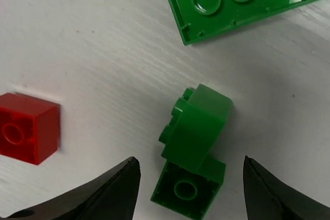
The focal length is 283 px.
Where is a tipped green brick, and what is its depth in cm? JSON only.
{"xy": [197, 126], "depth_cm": 12.6}
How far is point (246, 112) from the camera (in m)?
0.15
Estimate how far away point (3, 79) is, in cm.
16.8
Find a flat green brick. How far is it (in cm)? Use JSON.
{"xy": [188, 188], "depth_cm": 15.6}
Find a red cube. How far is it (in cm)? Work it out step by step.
Position in the image: (21, 128)
Endpoints: (12, 157), (27, 95)
Apparent size = sqrt((27 - 12)**2 + (157 - 95)**2) = 64 px
Actual size ~ 3.7 cm
Depth = focal length * actual size / apparent size = 283 * 3.7 / 64 = 16.4 cm
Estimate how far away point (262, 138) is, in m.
0.16
